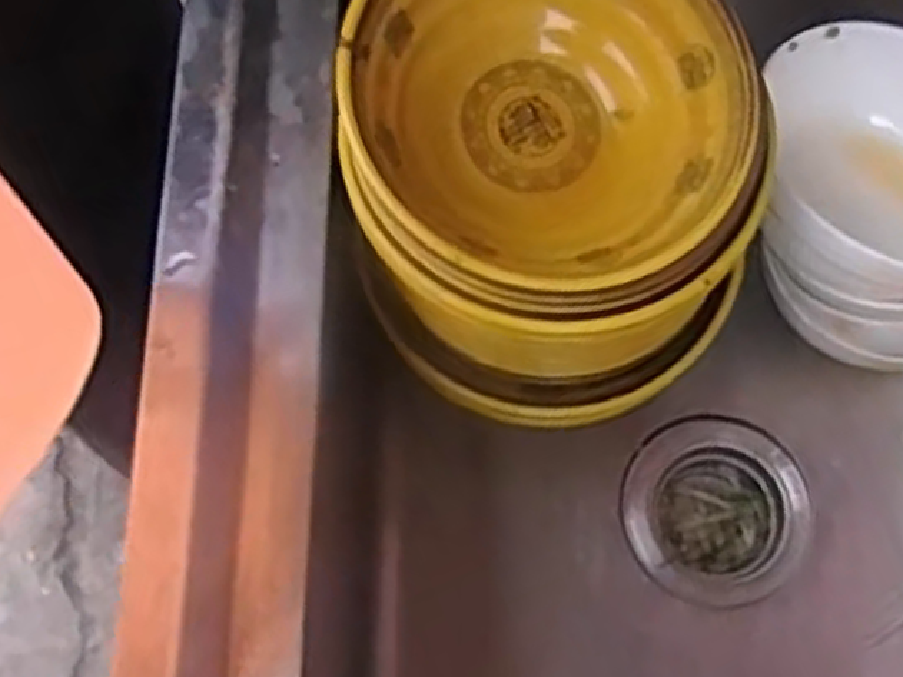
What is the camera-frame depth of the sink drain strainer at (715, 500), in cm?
70.8
